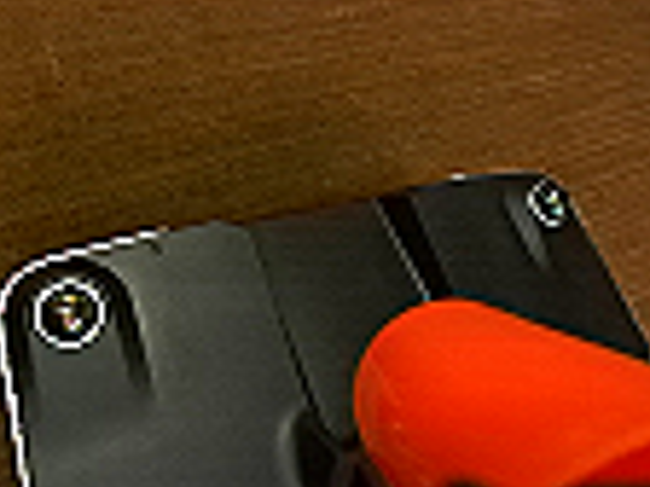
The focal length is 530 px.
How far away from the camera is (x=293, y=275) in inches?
22.11

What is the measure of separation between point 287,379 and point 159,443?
0.118 metres

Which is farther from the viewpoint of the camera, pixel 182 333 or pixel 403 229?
pixel 403 229

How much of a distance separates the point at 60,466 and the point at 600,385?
0.396 meters

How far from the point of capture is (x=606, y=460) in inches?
4.32

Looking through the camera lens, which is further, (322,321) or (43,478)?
(322,321)

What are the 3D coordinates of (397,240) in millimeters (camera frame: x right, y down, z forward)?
(83, -3, 617)

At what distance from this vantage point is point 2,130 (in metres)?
0.581

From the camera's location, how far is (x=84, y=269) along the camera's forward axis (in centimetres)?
44.6

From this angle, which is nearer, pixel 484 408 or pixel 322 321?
pixel 484 408

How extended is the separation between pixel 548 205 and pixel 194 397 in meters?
0.474

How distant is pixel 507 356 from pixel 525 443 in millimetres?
42

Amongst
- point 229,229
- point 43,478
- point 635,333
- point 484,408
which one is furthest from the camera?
point 635,333

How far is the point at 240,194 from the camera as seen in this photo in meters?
0.578

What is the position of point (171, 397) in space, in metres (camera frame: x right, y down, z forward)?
(-0.128, 0.128, 0.429)

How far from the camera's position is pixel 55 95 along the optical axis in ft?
2.062

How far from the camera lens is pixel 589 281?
64.7cm

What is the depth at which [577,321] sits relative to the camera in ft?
2.019

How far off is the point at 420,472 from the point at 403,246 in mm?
478

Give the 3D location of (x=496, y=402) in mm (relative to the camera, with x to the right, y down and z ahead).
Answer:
(45, 42, 142)

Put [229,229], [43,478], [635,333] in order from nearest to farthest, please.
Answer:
[43,478] < [229,229] < [635,333]

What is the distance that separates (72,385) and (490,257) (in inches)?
17.56

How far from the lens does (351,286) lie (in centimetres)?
57.2
